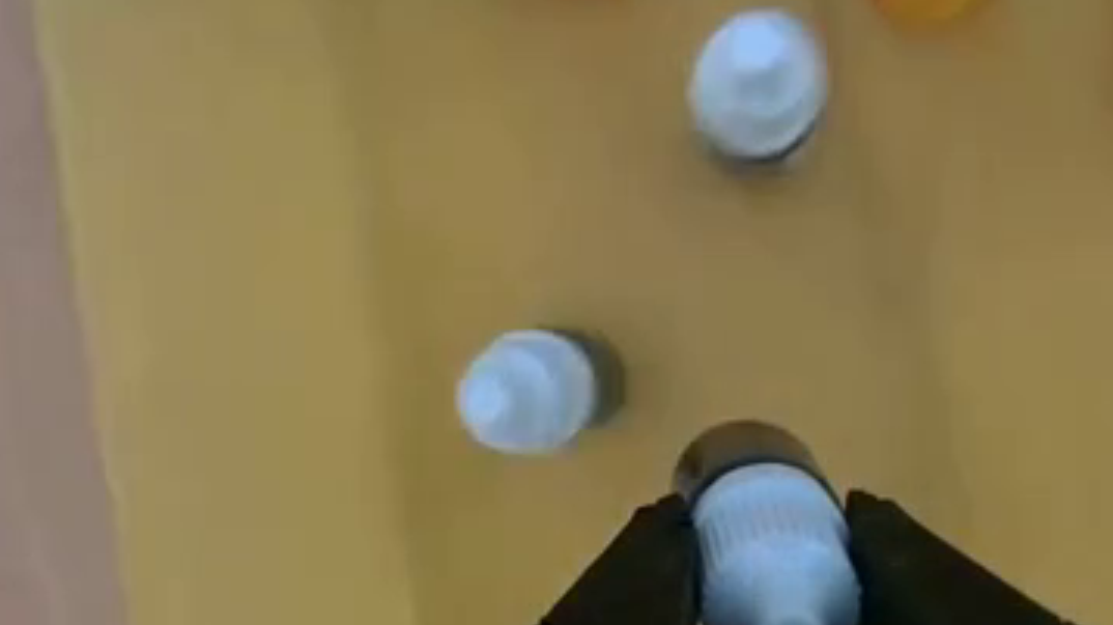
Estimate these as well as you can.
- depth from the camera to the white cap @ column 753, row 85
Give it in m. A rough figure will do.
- 0.13 m.
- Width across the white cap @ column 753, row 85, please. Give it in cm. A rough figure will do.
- 2 cm.
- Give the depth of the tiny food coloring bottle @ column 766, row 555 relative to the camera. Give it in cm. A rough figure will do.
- 9 cm.
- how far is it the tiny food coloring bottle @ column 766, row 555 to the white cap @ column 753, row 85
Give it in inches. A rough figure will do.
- 3 in.
